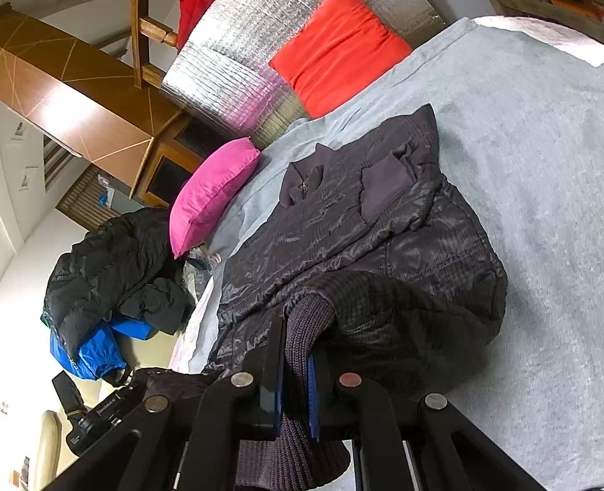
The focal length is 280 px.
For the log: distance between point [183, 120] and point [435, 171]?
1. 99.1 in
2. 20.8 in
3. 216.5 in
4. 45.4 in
4
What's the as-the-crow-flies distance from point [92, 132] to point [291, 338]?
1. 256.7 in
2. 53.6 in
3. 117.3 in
2
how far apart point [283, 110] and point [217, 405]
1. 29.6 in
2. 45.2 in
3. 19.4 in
2
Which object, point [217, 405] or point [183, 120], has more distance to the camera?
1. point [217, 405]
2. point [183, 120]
2
